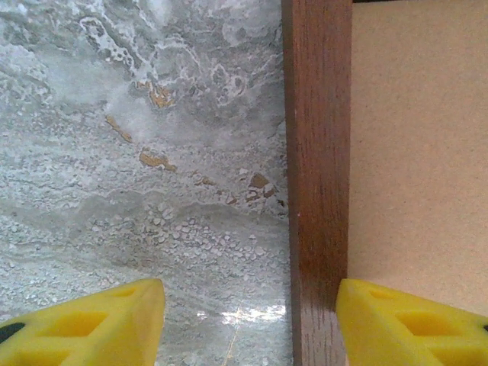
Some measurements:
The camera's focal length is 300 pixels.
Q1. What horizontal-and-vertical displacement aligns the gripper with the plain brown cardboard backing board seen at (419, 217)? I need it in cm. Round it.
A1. 6 centimeters to the right and 2 centimeters up

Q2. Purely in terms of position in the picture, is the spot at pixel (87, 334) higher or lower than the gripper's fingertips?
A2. lower

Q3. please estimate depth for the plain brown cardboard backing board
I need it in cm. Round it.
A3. 10 centimeters

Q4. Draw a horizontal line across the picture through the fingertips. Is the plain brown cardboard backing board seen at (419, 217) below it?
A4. no

